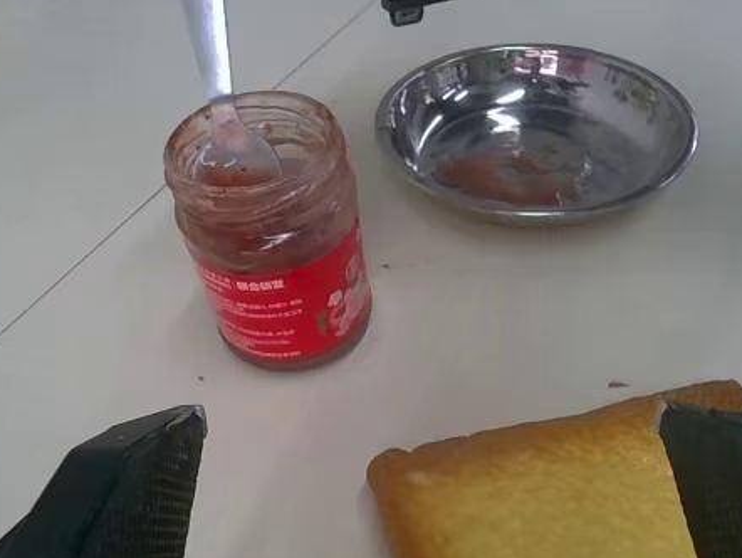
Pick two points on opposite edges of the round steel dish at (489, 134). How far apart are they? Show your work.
Real size ≈ 13.7 cm
Edge pixels: (378, 134), (695, 134)
Size in pixels = 695 - 378 = 317 px
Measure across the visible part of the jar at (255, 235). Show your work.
Real size ≈ 5.3 cm
Edge pixels: (190, 251), (357, 211)
Size in pixels = sqrt((357 - 190)^2 + (251 - 211)^2) = 172 px
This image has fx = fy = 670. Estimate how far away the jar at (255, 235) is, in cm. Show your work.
Depth = focal length * real size / size in pixels = 670 * 5.3 / 172 = 20.6 cm
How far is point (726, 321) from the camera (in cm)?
24.3
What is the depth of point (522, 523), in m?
0.173
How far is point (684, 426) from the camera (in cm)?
9.2
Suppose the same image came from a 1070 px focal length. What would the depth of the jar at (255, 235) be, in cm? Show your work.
Depth = focal length * real size / size in pixels = 1070 * 5.3 / 172 = 33.0 cm
